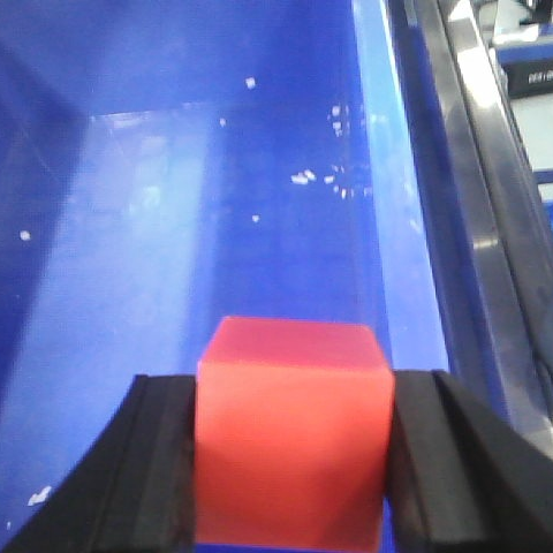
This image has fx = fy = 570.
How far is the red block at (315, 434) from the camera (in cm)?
9.5
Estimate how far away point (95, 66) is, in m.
0.496
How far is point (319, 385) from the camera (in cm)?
9.4
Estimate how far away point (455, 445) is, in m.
0.088
